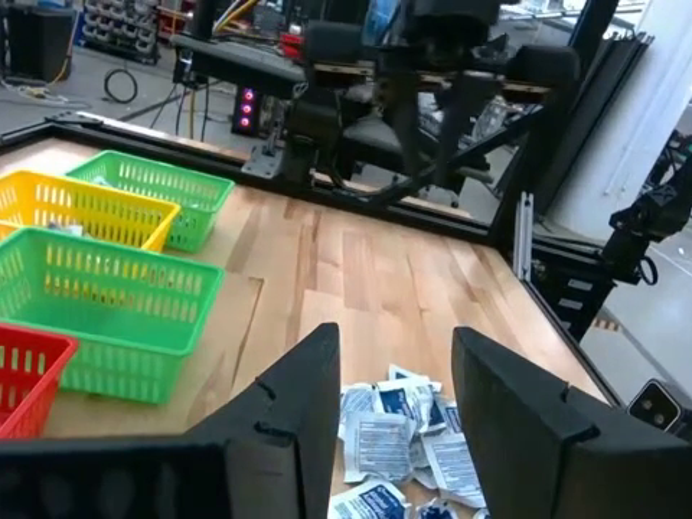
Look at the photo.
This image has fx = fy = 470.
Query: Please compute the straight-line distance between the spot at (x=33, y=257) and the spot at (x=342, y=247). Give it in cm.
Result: around 41.6 cm
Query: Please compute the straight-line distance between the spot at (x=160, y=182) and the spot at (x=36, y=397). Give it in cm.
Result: around 45.9 cm
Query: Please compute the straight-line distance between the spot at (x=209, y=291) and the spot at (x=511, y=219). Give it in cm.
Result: around 64.0 cm
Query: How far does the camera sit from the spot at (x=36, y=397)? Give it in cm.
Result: around 27.5 cm
